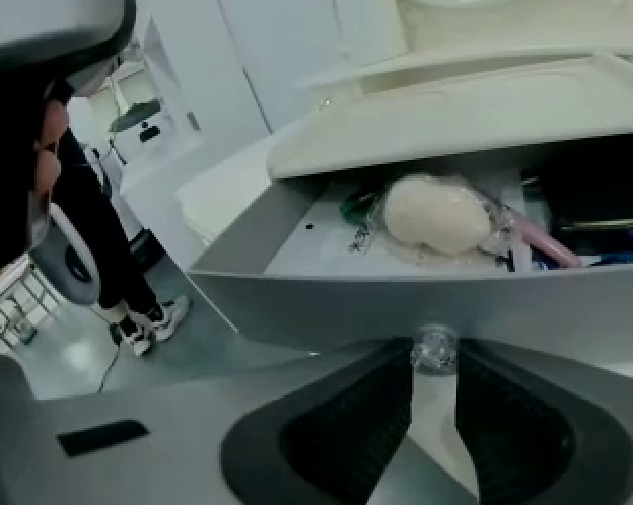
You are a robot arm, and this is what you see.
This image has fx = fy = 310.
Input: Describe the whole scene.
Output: A gripper with two black fingers is at the front of an open grey drawer holding assorted small items, including a rounded cream-coloured one and a dark case. Behind it on the left, a person in dark trousers and light sneakers stands on a grey-green floor. The room around them has pale walls and white furniture.
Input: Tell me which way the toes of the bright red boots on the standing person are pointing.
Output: The shoes are light-coloured sneakers, not red boots.
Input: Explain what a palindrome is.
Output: A palindrome is a word or phrase that reads the same forwards and backwards, such as "level".
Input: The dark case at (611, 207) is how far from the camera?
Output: approximately 3.7 inches
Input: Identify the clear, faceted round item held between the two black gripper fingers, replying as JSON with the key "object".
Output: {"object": "drawer knob"}
